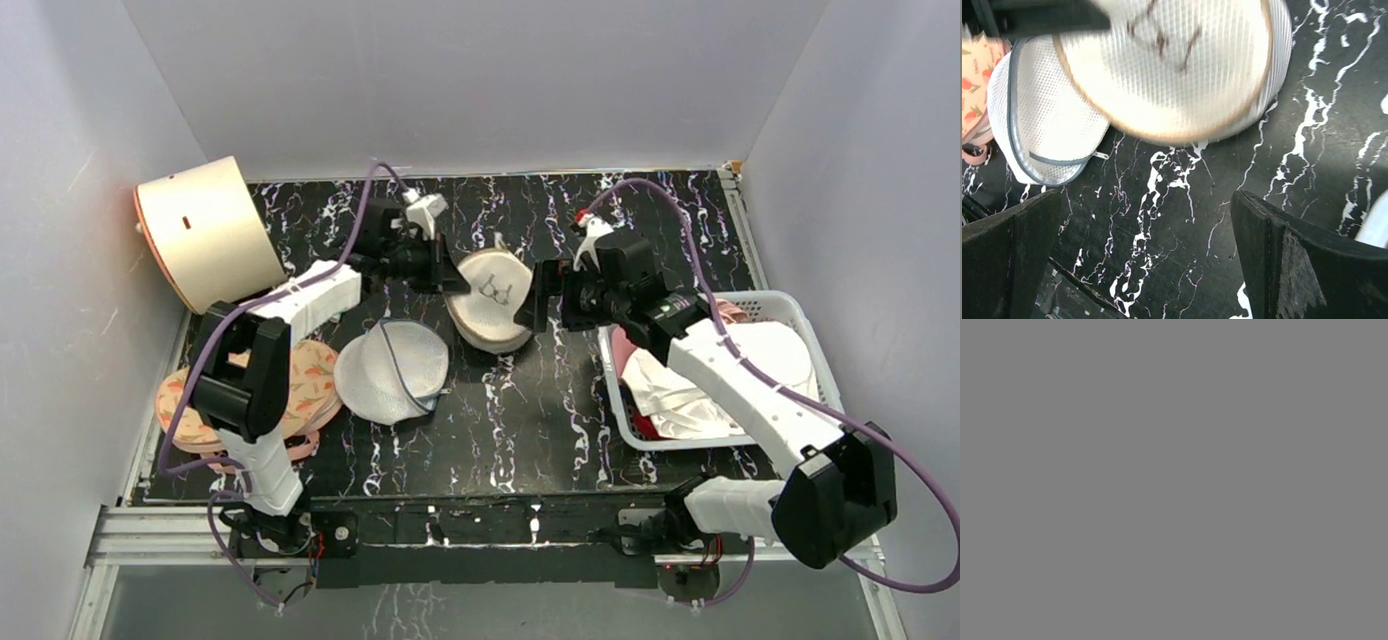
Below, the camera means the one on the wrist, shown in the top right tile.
[request] How long would a straight line from the spot at [1073, 260] to the bag near [1178, 67] be?
[reply] 31.5 cm
[request] Please report the distance between the lens and the bag near [1178, 67].
[reply] 21.6 cm
[request] How long would a straight line from the spot at [1212, 219] to the spot at [1100, 134] be?
[reply] 16.6 cm
[request] For my depth test, please say which of the spot at [1226, 262] and the spot at [1073, 260] is the farther object.
[reply] The spot at [1073, 260]
[request] Tell me how far into the scene the spot at [1204, 263] sits, measured from the camera.
[reply] 32.1 cm
[request] Determine whether the spot at [1212, 219] or the spot at [1027, 215] is closer to the camera.
[reply] The spot at [1027, 215]
